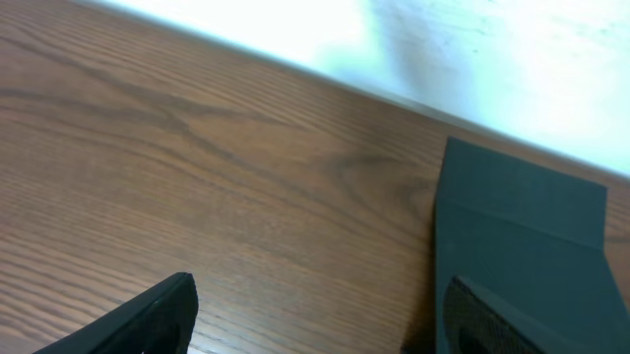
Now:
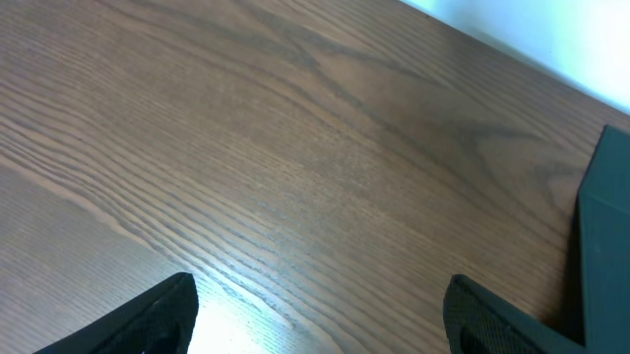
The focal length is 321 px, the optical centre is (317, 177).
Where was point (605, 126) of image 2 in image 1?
[448, 139]
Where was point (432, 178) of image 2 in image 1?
[306, 212]
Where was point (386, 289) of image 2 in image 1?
[277, 328]
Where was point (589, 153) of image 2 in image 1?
[438, 165]
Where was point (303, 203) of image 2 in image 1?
[185, 258]
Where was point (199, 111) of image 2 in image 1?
[72, 186]
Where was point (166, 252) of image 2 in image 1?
[42, 337]
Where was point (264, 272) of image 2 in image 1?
hidden
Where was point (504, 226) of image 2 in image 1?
[378, 245]
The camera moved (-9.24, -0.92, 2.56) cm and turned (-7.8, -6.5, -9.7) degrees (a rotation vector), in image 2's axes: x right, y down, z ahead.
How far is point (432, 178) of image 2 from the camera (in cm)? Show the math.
In image 1: (306, 212)
Lens distortion: small
With the camera's turn undone = (306, 212) rotated by (7.8, 6.5, 9.7) degrees = (340, 169)
Disparity in x = 340 - 432 = -92 px
Pixels from centre = 340 - 317 = 23 px
Depth = (focal length * move right - pixels from centre * move ahead) / disparity = (321 * (-9.24) - 23 * 2.56) / (-92) = (-2966.04 - 58.88) / (-92) = -3024.92 / (-92) = 32.9 cm
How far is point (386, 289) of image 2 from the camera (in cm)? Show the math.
In image 1: (277, 328)
Lens distortion: small
With the camera's turn undone = (277, 328) rotated by (7.8, 6.5, 9.7) degrees = (295, 271)
Disparity in x = 295 - 386 = -91 px
Pixels from centre = 295 - 317 = -22 px
Depth = (focal length * move right - pixels from centre * move ahead) / disparity = (321 * (-9.24) - (-22) * 2.56) / (-91) = (-2966.04 - (-56.32)) / (-91) = -2909.72 / (-91) = 32.0 cm
